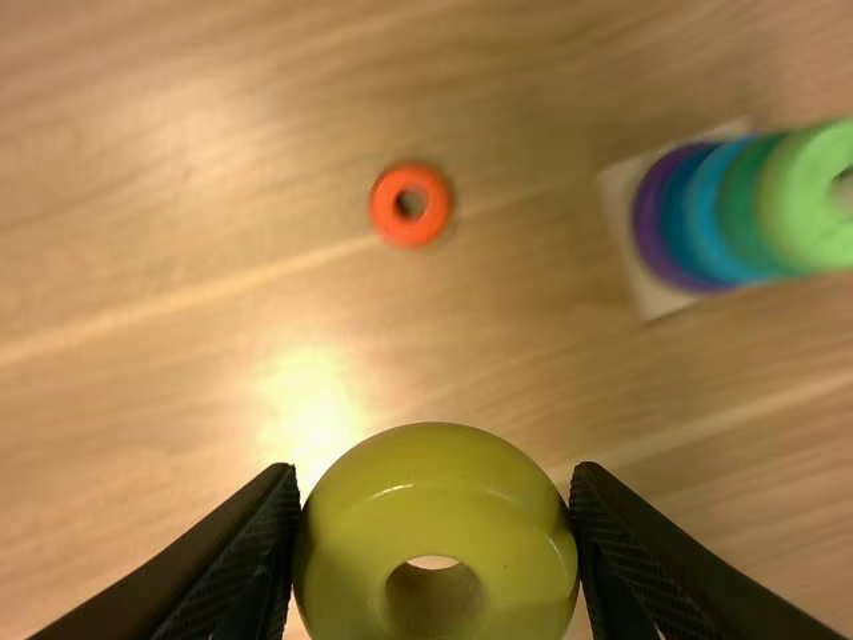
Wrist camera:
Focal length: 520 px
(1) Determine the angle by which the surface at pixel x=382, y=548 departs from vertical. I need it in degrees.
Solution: approximately 82 deg
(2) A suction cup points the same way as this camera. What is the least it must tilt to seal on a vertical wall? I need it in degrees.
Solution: approximately 83 deg
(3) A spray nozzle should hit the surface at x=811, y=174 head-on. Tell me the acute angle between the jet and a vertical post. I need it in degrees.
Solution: approximately 5 deg
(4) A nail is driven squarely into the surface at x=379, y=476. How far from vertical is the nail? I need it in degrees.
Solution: approximately 62 deg
